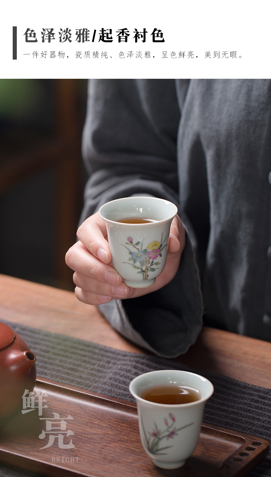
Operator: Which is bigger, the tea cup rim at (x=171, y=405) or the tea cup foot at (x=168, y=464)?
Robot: tea cup rim
